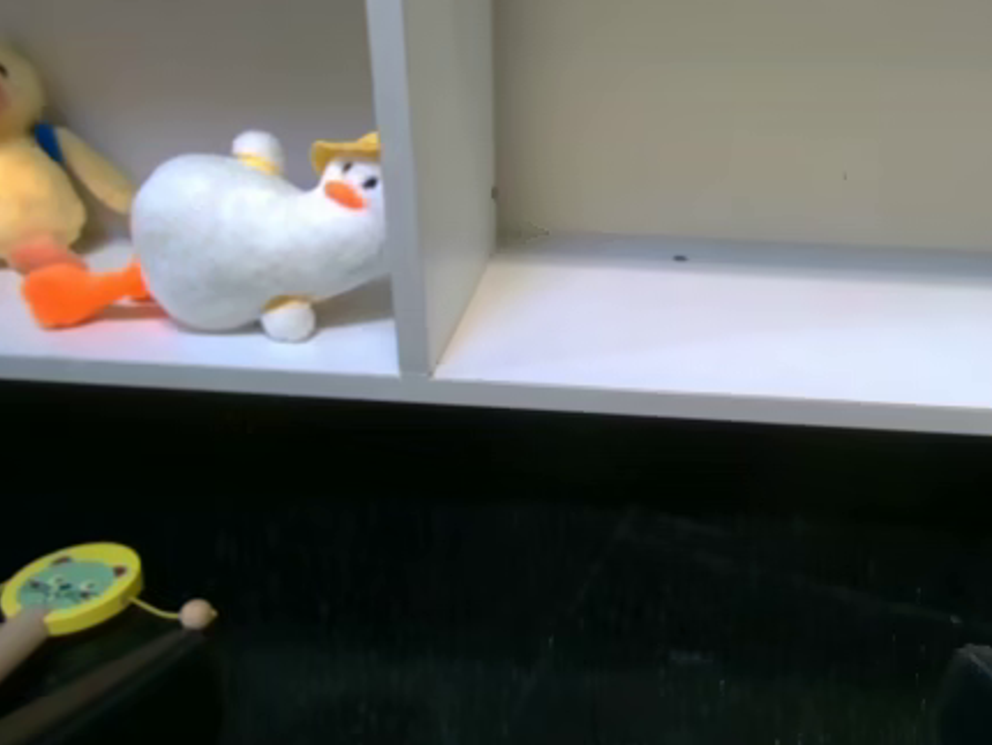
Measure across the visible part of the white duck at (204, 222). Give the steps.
True size ≈ 7.4 cm
Endpoints: (202, 329), (206, 156)
Size in pixels = √((206 - 202)² + (329 - 156)²) = 173 px
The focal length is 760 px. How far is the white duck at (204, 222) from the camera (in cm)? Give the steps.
Distance from the camera = focal length · true size / size in pixels = 760 · 7.4 / 173 = 32.5 cm
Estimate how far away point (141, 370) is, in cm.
32.1
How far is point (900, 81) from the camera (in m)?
0.421
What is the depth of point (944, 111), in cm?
42.8
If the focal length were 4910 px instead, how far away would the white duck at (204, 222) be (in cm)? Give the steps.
Distance from the camera = focal length · true size / size in pixels = 4910 · 7.4 / 173 = 210.0 cm
